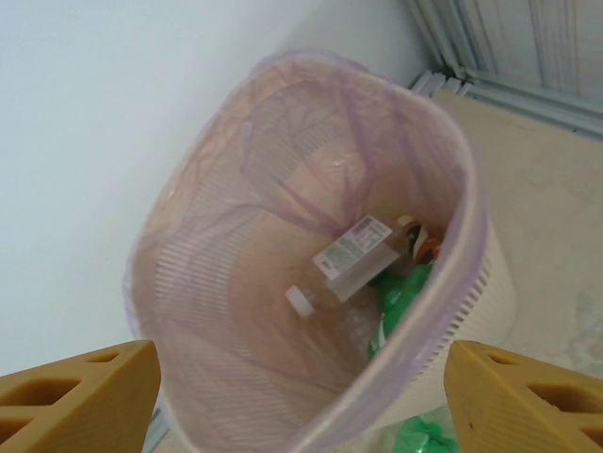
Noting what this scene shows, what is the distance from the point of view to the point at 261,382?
1.013 feet

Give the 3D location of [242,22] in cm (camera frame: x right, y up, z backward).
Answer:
(-7.0, 25.1, -45.9)

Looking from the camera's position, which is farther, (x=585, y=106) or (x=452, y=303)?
(x=585, y=106)

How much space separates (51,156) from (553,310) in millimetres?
577

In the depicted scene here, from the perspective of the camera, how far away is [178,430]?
0.22 meters

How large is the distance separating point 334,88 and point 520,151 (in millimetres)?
308

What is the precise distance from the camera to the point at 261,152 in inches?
14.15

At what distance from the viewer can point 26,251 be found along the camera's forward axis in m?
0.47

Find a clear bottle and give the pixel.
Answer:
[363,256]

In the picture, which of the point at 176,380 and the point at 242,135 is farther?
the point at 242,135

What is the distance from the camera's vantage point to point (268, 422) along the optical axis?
0.26 m

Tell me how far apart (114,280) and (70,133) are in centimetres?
23.3

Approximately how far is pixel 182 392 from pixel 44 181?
0.33 metres

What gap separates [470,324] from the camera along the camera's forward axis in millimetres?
252

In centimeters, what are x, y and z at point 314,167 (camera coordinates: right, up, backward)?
(1.6, 6.0, -39.6)

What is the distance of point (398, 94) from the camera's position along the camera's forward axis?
0.713ft

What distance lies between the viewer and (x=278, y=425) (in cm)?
26.5

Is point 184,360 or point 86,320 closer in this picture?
point 184,360
